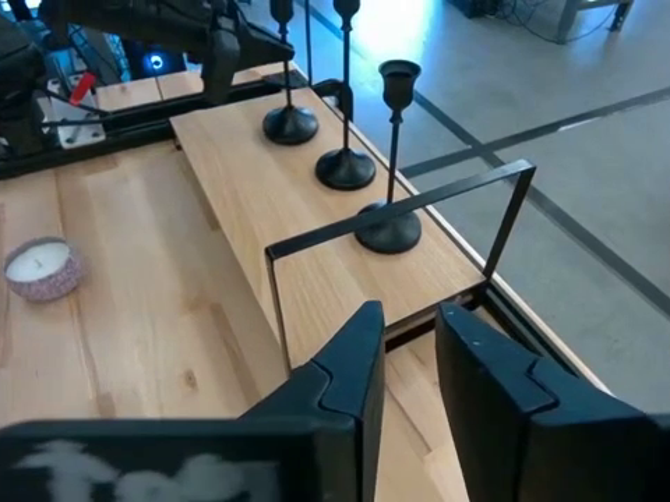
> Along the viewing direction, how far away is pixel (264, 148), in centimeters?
I'd say 55.0 centimetres.
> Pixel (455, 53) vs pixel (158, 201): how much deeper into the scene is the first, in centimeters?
208.8 centimetres behind.
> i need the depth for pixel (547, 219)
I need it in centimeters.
The camera is 166.6 centimetres from pixel (547, 219).
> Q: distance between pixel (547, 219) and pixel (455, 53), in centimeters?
They're about 144.3 centimetres apart.
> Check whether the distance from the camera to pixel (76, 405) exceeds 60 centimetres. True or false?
False.
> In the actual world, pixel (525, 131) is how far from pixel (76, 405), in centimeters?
~213.5 centimetres
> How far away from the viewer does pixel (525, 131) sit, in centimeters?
Pixel (525, 131) sits about 206.7 centimetres away.
